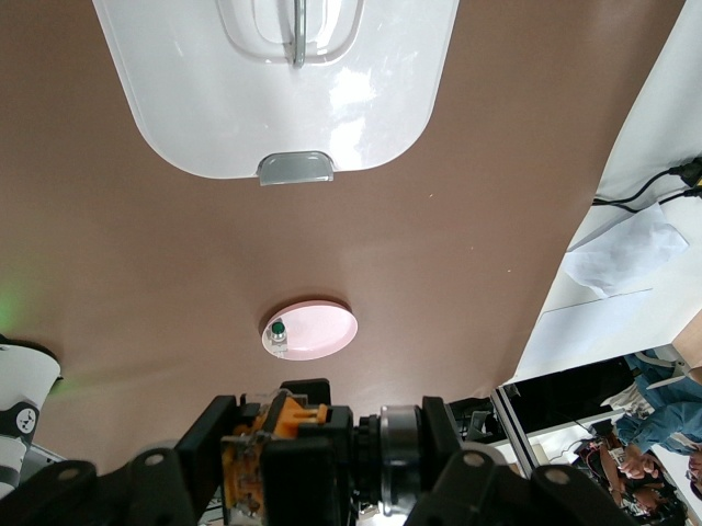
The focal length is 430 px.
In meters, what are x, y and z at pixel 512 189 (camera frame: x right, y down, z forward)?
(0.244, -0.121, 0.653)

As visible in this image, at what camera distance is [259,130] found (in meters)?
0.331

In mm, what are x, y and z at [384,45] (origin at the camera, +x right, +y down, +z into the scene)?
(22, -161, 305)

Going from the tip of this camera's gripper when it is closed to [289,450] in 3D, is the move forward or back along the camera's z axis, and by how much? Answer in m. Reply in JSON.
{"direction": "back", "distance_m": 0.041}

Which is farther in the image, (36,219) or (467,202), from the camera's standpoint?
(467,202)

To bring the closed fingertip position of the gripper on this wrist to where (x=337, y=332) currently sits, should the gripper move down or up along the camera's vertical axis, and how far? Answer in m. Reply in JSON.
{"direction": "down", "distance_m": 0.063}

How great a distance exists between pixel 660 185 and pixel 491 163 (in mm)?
357

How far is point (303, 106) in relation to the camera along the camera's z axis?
0.325m

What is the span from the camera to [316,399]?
20.6 centimetres

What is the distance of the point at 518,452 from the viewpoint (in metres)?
1.168

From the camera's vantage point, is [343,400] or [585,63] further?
[343,400]

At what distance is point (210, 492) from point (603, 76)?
2.061ft

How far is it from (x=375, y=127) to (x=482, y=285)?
556mm

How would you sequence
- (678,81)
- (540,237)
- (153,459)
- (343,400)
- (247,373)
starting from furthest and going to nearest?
1. (343,400)
2. (247,373)
3. (540,237)
4. (678,81)
5. (153,459)

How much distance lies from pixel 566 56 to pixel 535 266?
419 millimetres

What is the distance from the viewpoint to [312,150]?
1.167ft

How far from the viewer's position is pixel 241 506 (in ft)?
0.434

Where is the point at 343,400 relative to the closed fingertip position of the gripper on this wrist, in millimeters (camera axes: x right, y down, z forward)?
(-17, 278, 922)

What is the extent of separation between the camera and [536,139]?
59.1 cm

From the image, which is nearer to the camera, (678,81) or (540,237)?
(678,81)

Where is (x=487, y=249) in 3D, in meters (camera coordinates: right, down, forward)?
(0.235, -0.032, 0.750)

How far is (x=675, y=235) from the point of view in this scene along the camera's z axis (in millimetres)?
848

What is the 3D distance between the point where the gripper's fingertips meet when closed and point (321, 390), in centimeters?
4.3

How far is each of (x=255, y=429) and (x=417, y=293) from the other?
68.2cm

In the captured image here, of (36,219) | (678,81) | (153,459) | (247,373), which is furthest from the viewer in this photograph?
(247,373)

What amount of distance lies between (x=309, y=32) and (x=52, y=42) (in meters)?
0.264

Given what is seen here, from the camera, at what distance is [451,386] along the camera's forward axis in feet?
3.840
